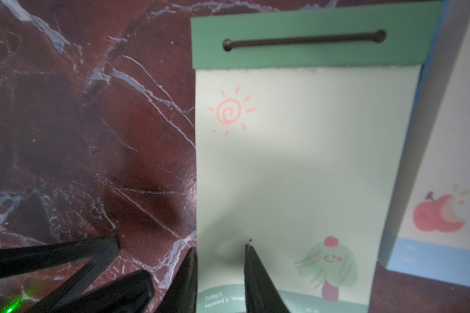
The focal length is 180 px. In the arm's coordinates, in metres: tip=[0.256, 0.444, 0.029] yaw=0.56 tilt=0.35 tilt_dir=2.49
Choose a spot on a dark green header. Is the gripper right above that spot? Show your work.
Dark green header: pixel (408, 21)
Going straight down, the gripper lands at: (222, 249)
Gap right in the image ≈ 0.071 m
Gap up in the image ≈ 0.100 m
Image right, in the arm's axes = (cos(yaw), sin(yaw)) = (cos(0.56), sin(0.56)) = (0.847, 0.531)
Image up, in the arm's axes = (-sin(yaw), cos(yaw)) = (-0.531, 0.847)
Move = gap right * image right + gap up * image up = 0.071 * (0.847, 0.531) + 0.100 * (-0.531, 0.847) = (0.007, 0.122) m
Target = tip + move = (0.256, 0.444) + (0.007, 0.122) = (0.263, 0.566) m
Distance to move = sqrt(0.007^2 + 0.122^2) = 0.122 m
Lined up (within 0.02 m)? 0.122 >= 0.02, so no
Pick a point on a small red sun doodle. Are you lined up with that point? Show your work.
Small red sun doodle: pixel (228, 110)
Going straight down, the gripper lands at: (222, 249)
Gap right in the image ≈ 0.002 m
Gap up in the image ≈ 0.072 m
Image right, in the arm's axes = (cos(yaw), sin(yaw)) = (cos(0.56), sin(0.56)) = (0.847, 0.531)
Image up, in the arm's axes = (-sin(yaw), cos(yaw)) = (-0.531, 0.847)
Move = gap right * image right + gap up * image up = 0.002 * (0.847, 0.531) + 0.072 * (-0.531, 0.847) = (-0.037, 0.062) m
Target = tip + move = (0.256, 0.444) + (-0.037, 0.062) = (0.219, 0.506) m
Distance to move = sqrt((-0.037)^2 + 0.062^2) = 0.072 m
Lined up (within 0.02 m)? 0.072 >= 0.02, so no
